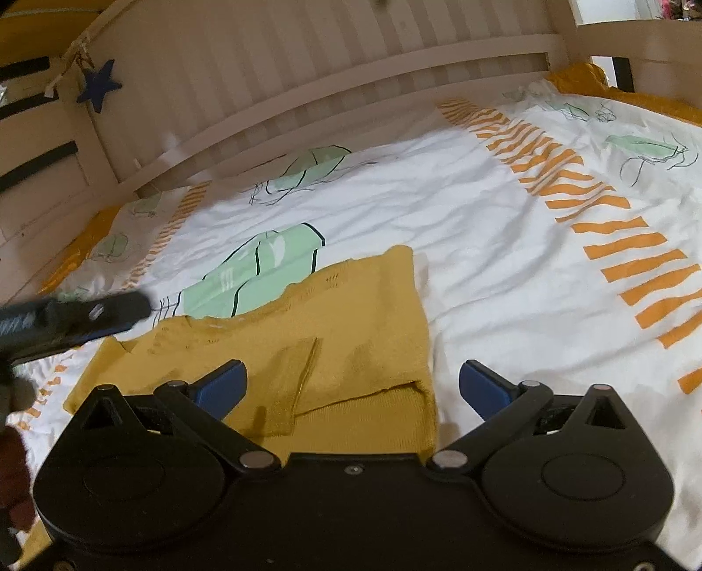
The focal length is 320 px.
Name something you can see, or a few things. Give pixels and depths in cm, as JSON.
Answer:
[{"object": "yellow sweater", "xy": [351, 325], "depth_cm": 23.7}, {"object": "sleeve", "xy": [289, 382], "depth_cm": 21.5}]

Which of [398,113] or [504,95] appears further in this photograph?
[398,113]

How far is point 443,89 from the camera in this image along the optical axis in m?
0.88

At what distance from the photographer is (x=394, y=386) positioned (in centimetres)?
18.6

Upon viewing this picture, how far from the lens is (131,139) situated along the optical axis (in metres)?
1.01

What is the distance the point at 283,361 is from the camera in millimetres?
235

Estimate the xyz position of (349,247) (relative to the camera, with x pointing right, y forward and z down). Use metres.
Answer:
(-0.006, 0.346, -0.041)

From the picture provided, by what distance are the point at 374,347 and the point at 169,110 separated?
1254 millimetres

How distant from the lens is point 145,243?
78.8 centimetres

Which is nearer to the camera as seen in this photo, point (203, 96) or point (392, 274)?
point (392, 274)

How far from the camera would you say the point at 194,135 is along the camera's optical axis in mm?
1019

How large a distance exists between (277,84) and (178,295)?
848mm

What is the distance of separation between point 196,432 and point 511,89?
1.06m

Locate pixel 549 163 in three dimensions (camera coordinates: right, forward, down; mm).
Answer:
(253, 350, -160)

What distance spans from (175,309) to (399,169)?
1.347 ft

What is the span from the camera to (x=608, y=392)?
0.07m

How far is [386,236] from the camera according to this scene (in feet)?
1.12
